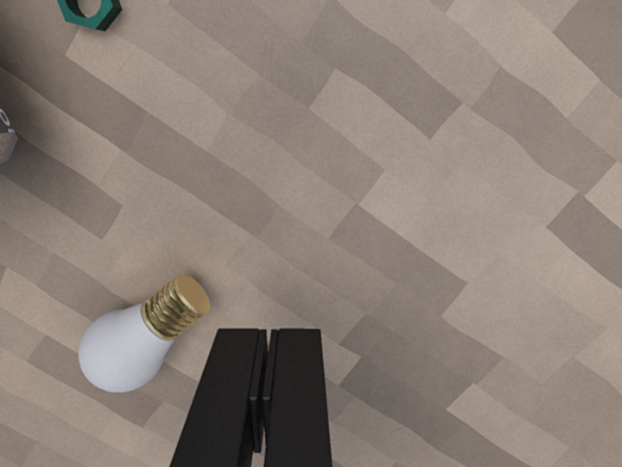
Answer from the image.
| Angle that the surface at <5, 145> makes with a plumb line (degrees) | 10 |
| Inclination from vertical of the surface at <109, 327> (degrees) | 27 |
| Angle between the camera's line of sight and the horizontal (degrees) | 72 |
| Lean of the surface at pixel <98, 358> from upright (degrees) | 66 |
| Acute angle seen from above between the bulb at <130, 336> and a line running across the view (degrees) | 40 |
